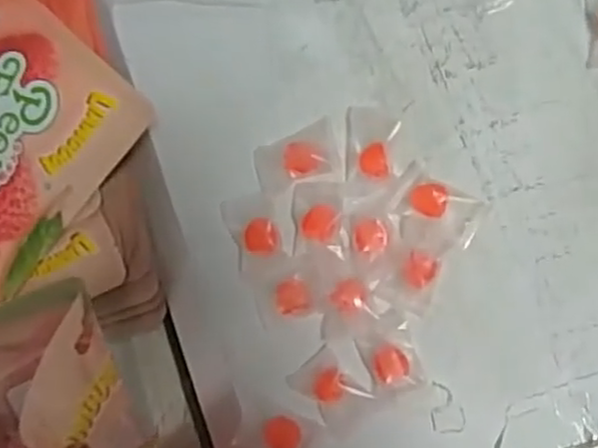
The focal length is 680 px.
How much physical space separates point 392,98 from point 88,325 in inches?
8.28

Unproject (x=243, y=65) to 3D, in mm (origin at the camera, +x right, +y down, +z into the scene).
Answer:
(-32, -99, 439)

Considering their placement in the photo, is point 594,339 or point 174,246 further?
point 174,246

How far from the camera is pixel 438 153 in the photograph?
39.1 centimetres

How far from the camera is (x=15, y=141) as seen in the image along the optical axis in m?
0.435

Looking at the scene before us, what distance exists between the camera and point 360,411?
1.300ft

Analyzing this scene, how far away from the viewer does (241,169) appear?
1.421ft

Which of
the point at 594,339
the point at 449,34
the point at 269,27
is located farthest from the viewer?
the point at 269,27

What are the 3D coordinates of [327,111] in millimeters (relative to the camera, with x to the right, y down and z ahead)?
(18, -69, 418)

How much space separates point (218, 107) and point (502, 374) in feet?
0.777

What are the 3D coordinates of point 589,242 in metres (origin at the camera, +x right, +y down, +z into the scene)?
(0.162, 0.011, 0.359)

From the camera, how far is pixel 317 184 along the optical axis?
1.355ft

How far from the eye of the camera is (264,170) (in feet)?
1.404

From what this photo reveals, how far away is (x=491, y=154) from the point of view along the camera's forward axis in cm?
38.1

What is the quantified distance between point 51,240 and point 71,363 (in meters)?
0.165

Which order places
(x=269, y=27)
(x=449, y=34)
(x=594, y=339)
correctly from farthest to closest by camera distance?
(x=269, y=27), (x=449, y=34), (x=594, y=339)

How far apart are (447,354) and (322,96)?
6.78 inches

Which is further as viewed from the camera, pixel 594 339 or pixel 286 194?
pixel 286 194

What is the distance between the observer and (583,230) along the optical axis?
0.361m

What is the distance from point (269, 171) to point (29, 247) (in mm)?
144

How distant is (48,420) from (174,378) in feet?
0.590

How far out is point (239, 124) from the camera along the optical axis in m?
0.437
